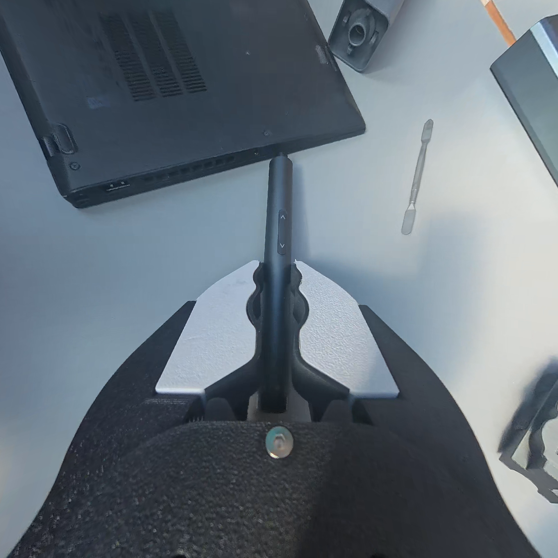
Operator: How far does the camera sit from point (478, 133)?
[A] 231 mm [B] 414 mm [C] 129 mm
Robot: A
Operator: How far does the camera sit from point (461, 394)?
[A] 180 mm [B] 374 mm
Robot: A
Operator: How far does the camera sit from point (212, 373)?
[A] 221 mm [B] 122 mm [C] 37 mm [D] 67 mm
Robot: D
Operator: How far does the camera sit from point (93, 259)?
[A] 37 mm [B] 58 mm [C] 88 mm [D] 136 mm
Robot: D
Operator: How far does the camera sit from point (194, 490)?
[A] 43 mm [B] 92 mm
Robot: A
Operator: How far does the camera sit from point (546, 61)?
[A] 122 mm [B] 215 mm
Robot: B
